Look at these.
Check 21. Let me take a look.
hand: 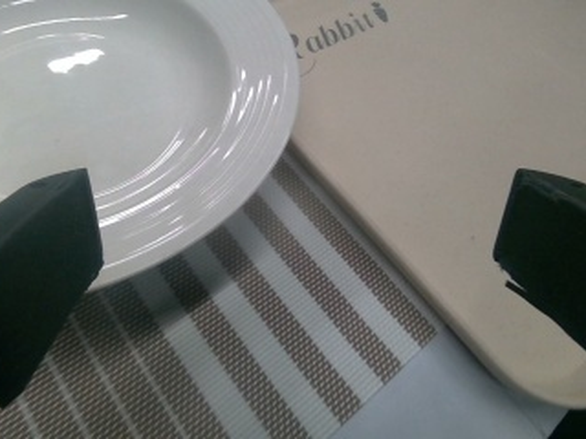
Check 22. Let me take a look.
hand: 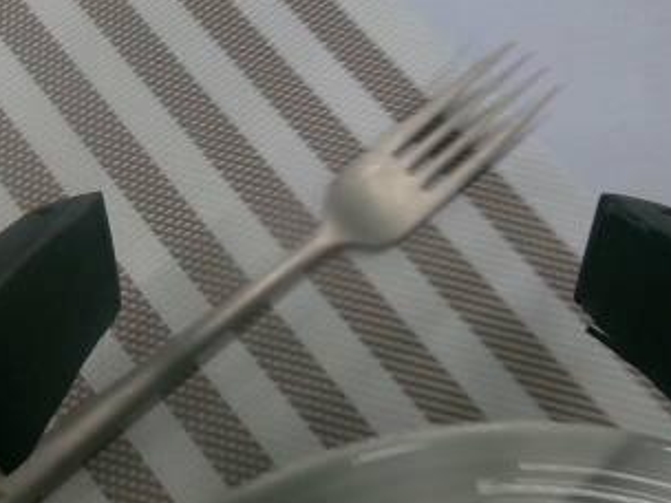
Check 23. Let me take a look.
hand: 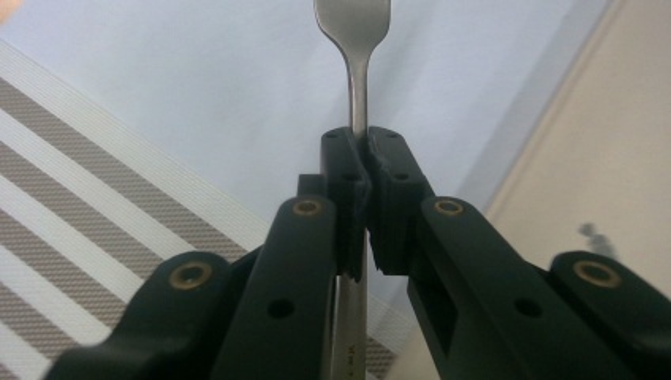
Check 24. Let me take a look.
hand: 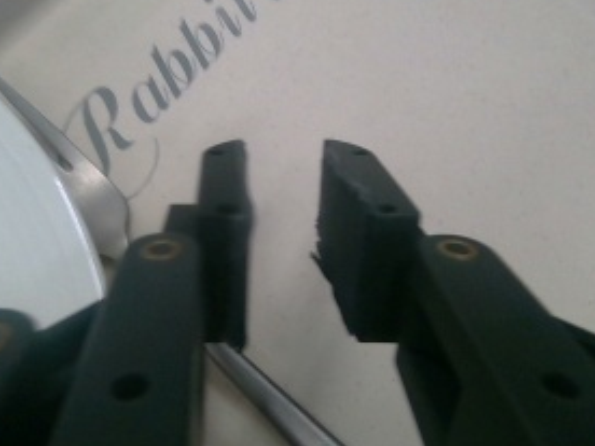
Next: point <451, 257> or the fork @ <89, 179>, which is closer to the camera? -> point <451, 257>
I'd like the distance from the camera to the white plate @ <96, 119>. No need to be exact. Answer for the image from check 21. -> 0.18 metres
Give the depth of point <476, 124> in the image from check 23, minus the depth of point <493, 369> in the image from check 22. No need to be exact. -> 0.03 metres
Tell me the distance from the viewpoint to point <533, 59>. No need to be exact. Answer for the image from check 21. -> 0.26 metres
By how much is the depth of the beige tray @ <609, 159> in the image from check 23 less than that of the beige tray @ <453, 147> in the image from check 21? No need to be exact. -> 0.08 metres
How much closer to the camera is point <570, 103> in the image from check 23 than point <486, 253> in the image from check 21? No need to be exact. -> 0.04 metres
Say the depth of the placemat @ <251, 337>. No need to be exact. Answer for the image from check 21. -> 0.15 metres
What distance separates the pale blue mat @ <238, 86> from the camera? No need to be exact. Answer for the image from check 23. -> 0.16 metres
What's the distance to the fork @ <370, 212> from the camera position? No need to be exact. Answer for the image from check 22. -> 0.12 metres
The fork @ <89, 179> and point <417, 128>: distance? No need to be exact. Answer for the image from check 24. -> 0.10 metres
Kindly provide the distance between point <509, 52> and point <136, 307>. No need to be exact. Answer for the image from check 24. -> 0.16 metres
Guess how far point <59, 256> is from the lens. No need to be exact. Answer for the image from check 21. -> 0.07 metres
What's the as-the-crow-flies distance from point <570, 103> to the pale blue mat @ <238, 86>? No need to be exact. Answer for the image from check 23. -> 0.15 metres
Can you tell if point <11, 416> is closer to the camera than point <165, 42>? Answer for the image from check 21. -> yes
